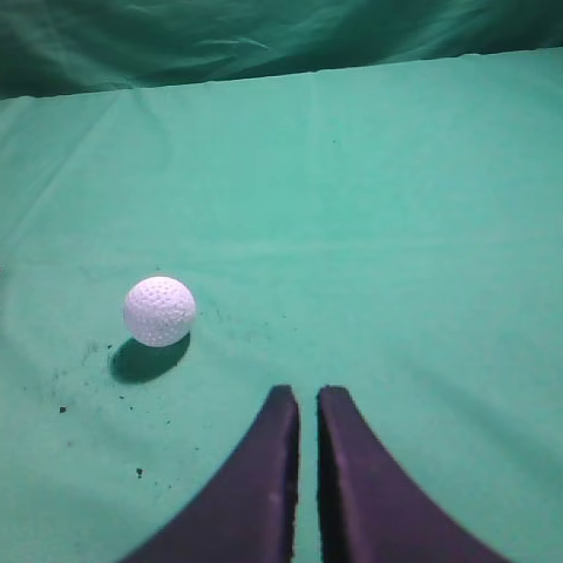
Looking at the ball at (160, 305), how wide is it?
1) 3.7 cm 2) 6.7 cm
1

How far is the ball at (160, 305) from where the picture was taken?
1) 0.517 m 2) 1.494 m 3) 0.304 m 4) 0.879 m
3

